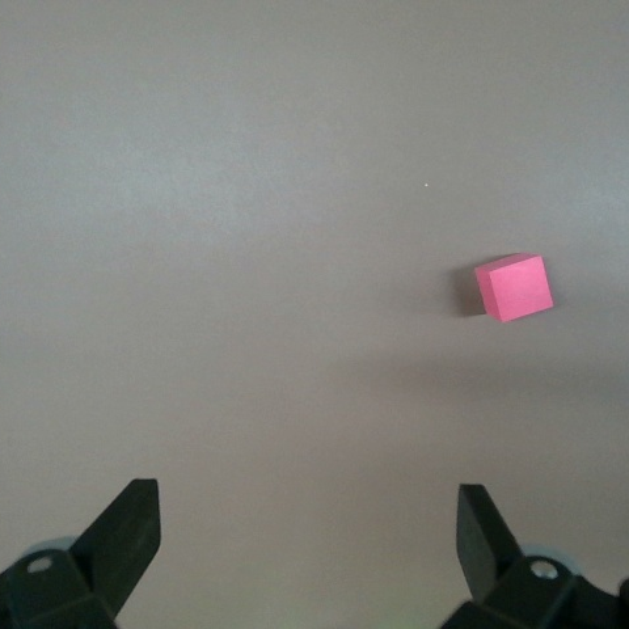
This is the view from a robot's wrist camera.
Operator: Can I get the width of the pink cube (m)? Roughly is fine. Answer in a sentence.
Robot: It measures about 0.07 m.
